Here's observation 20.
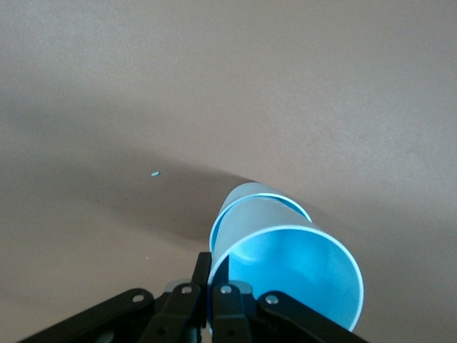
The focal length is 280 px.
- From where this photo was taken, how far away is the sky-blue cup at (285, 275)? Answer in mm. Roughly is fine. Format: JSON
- {"result_mm": 192}
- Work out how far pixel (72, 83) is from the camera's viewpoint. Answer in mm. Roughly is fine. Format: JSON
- {"result_mm": 251}
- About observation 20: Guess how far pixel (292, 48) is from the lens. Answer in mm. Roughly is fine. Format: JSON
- {"result_mm": 248}
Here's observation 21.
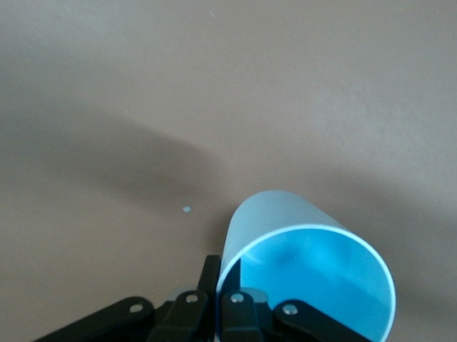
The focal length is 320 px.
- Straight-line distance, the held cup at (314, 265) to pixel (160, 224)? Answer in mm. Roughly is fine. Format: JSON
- {"result_mm": 201}
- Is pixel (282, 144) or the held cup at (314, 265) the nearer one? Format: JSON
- {"result": "held cup at (314, 265)"}
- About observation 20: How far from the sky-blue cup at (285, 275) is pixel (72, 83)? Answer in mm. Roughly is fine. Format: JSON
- {"result_mm": 246}
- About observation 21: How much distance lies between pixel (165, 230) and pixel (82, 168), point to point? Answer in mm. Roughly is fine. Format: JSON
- {"result_mm": 108}
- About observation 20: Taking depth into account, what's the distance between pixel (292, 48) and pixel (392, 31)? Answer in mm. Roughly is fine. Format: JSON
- {"result_mm": 91}
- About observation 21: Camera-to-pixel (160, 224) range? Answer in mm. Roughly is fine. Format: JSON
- {"result_mm": 351}
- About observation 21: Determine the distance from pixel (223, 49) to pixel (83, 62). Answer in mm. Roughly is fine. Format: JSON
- {"result_mm": 135}
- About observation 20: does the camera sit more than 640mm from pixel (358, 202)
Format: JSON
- {"result": false}
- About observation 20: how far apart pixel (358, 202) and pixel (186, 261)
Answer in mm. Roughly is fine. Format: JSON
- {"result_mm": 185}
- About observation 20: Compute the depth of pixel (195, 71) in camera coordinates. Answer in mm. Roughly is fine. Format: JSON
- {"result_mm": 251}
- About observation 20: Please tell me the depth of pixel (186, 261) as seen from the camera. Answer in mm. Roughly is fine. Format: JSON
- {"result_mm": 285}
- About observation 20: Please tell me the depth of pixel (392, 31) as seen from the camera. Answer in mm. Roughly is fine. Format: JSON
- {"result_mm": 247}
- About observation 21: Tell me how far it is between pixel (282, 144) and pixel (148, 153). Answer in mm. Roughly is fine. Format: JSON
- {"result_mm": 140}
